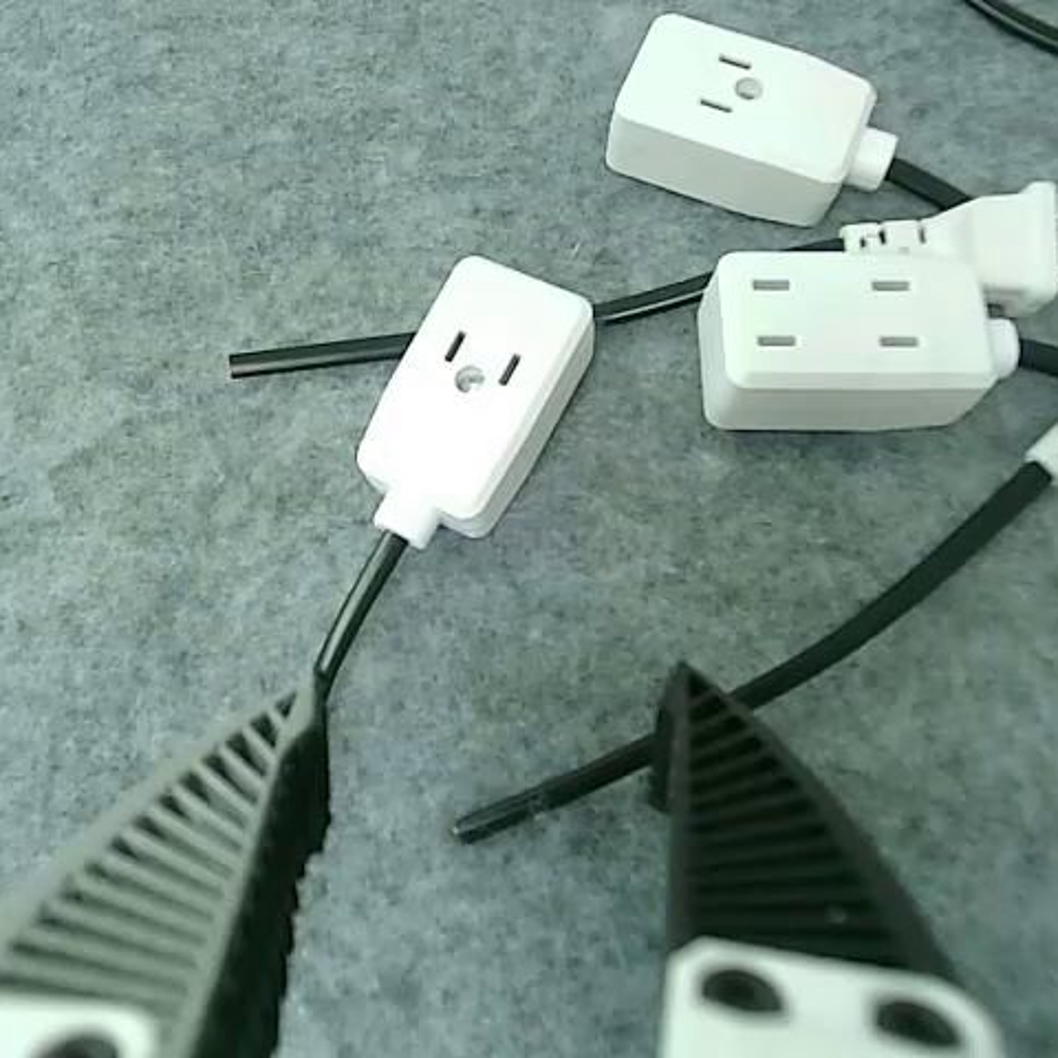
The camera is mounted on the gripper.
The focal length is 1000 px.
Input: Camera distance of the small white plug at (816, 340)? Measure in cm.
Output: About 18.3 centimetres.
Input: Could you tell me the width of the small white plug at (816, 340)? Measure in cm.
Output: About 3.2 centimetres.
